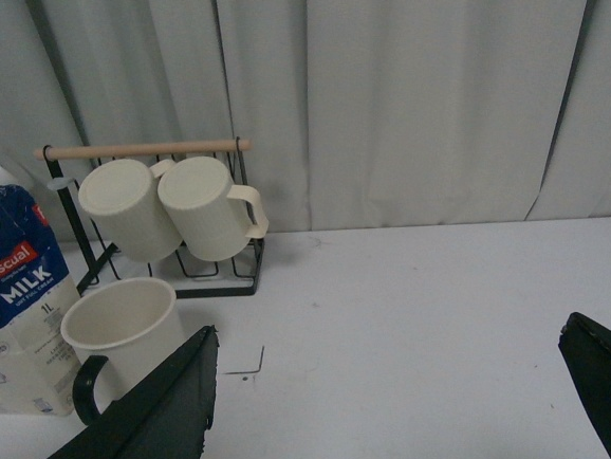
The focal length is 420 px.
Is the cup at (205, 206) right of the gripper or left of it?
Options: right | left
left
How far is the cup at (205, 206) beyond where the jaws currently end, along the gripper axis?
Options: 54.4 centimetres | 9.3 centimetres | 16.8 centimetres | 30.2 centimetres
30.2 centimetres
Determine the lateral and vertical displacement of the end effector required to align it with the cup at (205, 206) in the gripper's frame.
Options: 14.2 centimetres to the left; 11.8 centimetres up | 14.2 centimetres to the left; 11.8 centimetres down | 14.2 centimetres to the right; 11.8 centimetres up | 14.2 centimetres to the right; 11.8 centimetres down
14.2 centimetres to the left; 11.8 centimetres down
